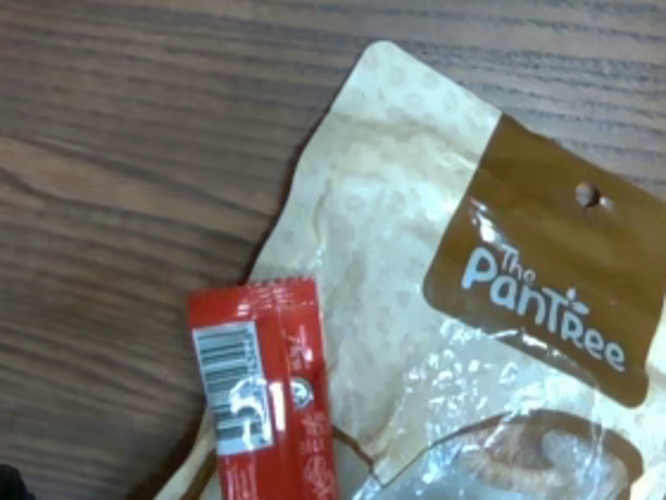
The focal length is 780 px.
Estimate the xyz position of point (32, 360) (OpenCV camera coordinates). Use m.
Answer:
(-0.082, 0.031, 0.226)

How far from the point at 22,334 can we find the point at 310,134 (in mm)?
97

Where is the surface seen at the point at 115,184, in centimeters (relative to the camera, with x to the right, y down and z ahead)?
(-6.0, -1.8, 22.4)

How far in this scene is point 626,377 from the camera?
20.3cm

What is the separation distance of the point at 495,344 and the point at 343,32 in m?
0.098

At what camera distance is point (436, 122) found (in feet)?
0.715

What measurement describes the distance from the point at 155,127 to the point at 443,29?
87 millimetres

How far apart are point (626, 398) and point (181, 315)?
0.125 metres

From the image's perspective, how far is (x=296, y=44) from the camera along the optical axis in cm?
22.3

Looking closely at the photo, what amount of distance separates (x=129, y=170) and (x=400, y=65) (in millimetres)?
82

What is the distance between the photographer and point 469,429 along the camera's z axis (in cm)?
20.4

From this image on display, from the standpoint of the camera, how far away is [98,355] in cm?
22.6

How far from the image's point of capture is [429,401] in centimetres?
20.3

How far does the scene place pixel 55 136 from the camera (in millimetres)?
223

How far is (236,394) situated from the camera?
0.200 meters

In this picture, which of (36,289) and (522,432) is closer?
(522,432)

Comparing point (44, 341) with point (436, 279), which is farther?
point (44, 341)

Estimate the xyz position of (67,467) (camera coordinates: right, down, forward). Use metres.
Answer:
(-0.073, 0.061, 0.228)

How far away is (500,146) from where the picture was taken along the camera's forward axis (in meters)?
0.218

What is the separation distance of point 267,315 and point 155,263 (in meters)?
0.041

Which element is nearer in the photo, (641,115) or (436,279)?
(436,279)
